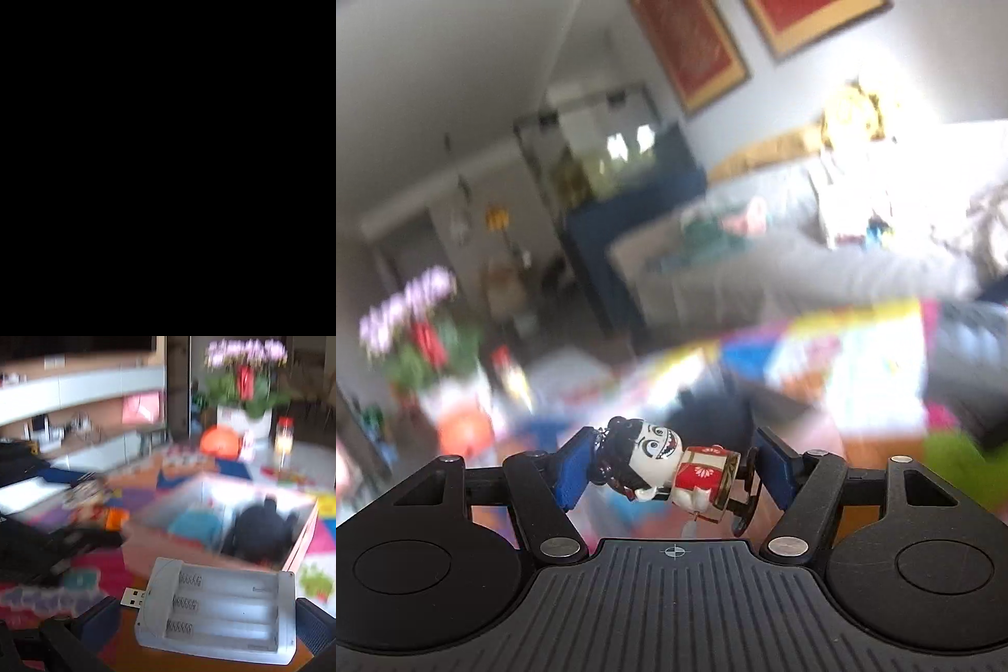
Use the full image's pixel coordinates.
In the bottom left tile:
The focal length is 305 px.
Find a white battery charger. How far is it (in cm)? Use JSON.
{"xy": [221, 613], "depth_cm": 11.7}
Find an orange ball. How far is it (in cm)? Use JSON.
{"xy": [220, 442], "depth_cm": 103.9}
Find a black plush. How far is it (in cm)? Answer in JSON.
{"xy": [262, 535], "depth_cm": 36.9}
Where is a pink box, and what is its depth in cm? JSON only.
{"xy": [160, 543], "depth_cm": 33.5}
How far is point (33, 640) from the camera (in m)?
0.073
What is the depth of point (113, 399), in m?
2.362
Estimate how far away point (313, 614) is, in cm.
10.5
